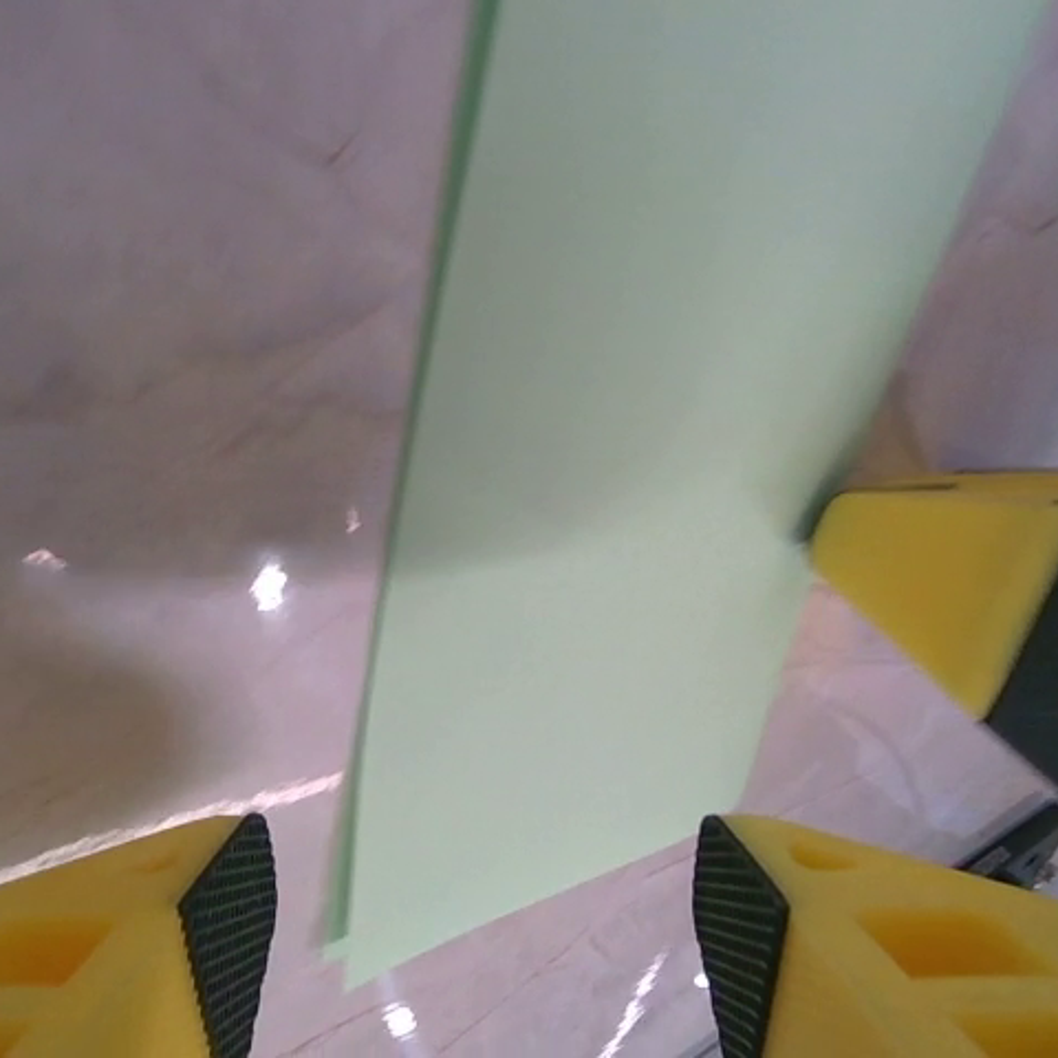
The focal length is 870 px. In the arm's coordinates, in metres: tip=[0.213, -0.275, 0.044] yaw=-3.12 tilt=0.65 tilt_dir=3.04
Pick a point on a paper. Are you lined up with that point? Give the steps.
Paper: pixel (710, 203)
Where the gripper would land if lowered straight down: (352, 721)
Offset right in the image ~ 0.054 m
Offset up in the image ~ 0.058 m
Image right, in the arm's axes = (cos(yaw), sin(yaw)) = (cos(-3.12), sin(-3.12)) = (-1.000, -0.022)
Image up, in the arm's axes = (-sin(yaw), cos(yaw)) = (0.022, -1.000)
Move = offset right * image right + offset up * image up = 0.054 * (-1.000, -0.022) + 0.058 * (0.022, -1.000) = (-0.053, -0.059) m
Target = tip + move = (0.213, -0.275) + (-0.053, -0.059) = (0.160, -0.334) m
Length of the move = sqrt((-0.053)**2 + (-0.059)**2) = 0.079 m
Lined up (within 0.02 m)? 0.079 >= 0.02, so no
